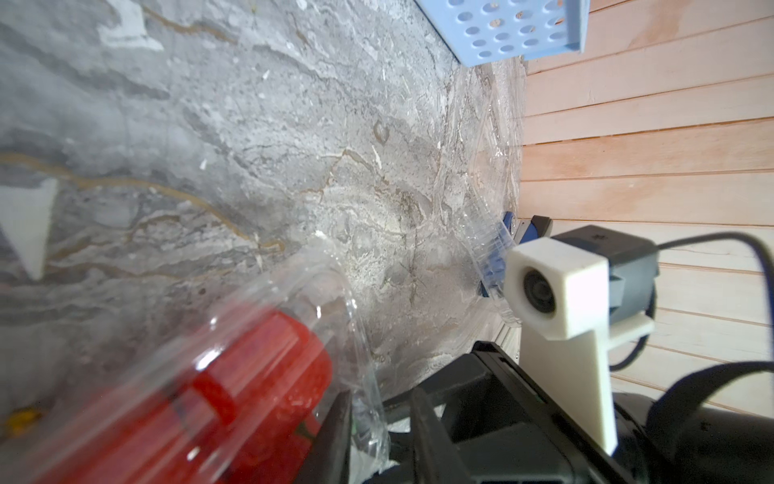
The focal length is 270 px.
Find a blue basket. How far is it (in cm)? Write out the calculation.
Pixel: (487, 31)
Edges: (439, 33), (585, 33)
Span in pixels = 585 - 439 = 146 px
Actual span ≈ 8.7 cm
Depth = focal length · actual span / span in pixels = 270 · 8.7 / 146 = 16.1 cm
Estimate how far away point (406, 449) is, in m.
0.135
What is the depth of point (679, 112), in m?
0.407
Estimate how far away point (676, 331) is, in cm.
46.0
